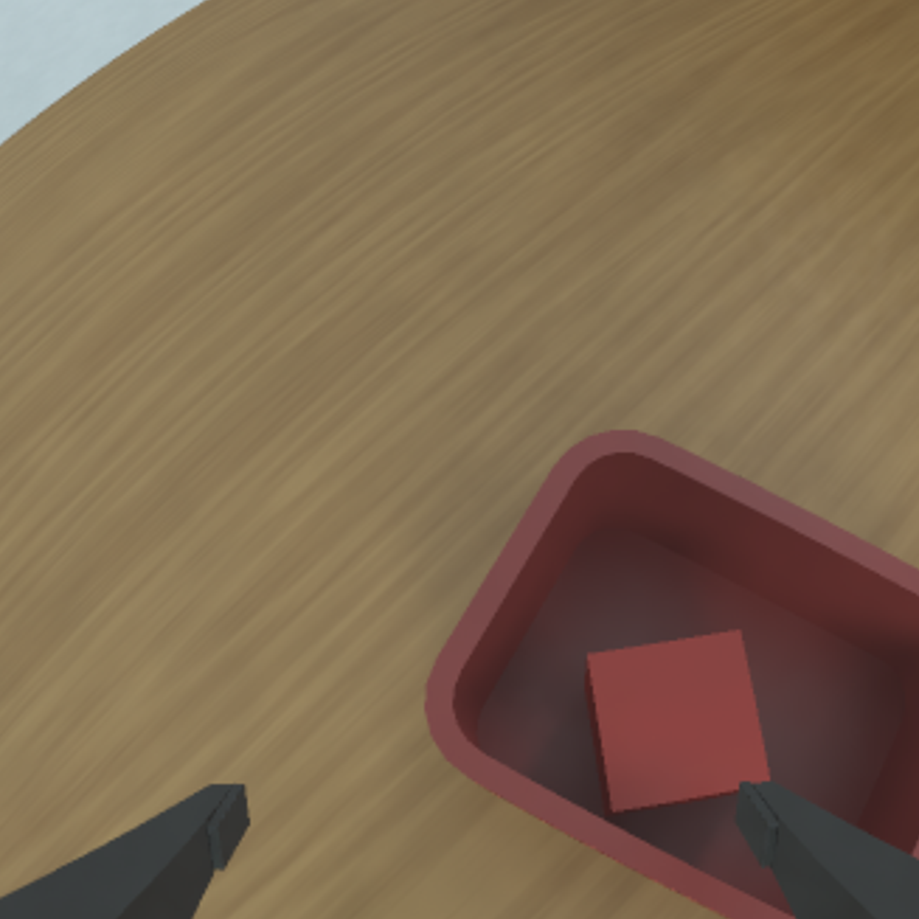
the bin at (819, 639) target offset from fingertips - 10 cm right, 1 cm up, 8 cm forward
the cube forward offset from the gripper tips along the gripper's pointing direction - 4 cm
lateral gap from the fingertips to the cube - 4 cm right
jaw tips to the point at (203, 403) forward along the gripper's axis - 15 cm
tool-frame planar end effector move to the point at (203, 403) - 11 cm left, 8 cm up
